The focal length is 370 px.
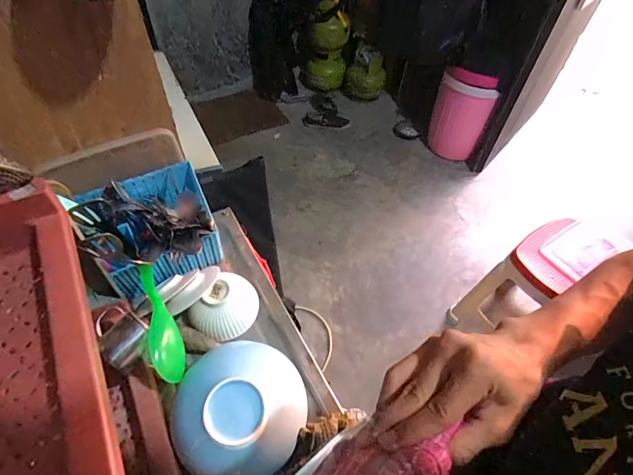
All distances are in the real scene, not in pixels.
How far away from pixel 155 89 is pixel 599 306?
0.557 m

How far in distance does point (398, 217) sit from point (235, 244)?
122.8cm

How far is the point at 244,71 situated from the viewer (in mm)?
1809

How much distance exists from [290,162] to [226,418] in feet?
5.150

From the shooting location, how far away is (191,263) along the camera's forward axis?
604 mm

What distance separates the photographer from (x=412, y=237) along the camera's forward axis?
5.662ft

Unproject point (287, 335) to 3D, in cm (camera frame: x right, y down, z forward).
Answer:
(-4.4, 15.2, 57.8)

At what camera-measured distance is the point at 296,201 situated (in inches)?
65.72

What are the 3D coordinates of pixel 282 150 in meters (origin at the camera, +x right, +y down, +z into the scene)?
(-0.168, -0.436, 1.868)

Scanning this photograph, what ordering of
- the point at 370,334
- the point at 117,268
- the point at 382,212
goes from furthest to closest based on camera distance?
the point at 382,212 → the point at 370,334 → the point at 117,268

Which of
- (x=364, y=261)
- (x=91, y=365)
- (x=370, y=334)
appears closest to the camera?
(x=91, y=365)

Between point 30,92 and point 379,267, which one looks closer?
point 30,92

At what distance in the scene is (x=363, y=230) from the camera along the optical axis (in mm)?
1698

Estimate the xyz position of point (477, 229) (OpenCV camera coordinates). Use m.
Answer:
(0.774, -0.038, 1.803)

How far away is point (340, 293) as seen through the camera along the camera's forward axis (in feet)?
4.956

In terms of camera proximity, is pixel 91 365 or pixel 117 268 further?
pixel 117 268

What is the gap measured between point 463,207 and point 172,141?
5.264ft

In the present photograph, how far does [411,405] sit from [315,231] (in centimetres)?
139.4

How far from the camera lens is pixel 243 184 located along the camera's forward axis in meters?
0.743

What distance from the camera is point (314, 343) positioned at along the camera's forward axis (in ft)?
4.468

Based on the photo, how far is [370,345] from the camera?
141.1cm

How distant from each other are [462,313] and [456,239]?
431 millimetres

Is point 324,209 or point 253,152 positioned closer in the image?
point 324,209
